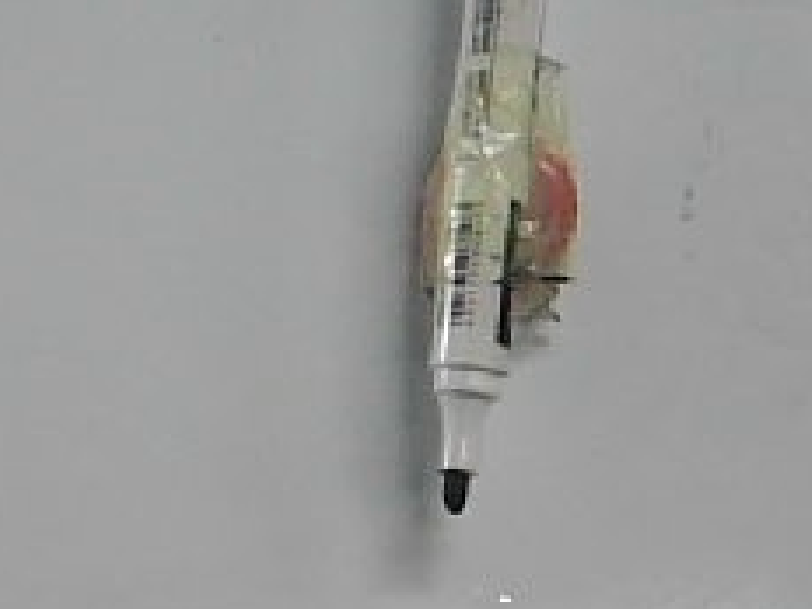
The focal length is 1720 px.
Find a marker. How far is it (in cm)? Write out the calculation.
Position in the image: (498, 148)
Edge pixels: (443, 152), (534, 161)
Span in pixels = √((534 - 443)² + (161 - 152)²) = 91 px
Real span ≈ 1.7 cm
Depth = focal length · real span / span in pixels = 1720 · 1.7 / 91 = 32.1 cm
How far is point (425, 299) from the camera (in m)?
0.34
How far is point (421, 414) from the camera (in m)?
0.33
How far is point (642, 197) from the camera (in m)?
0.34
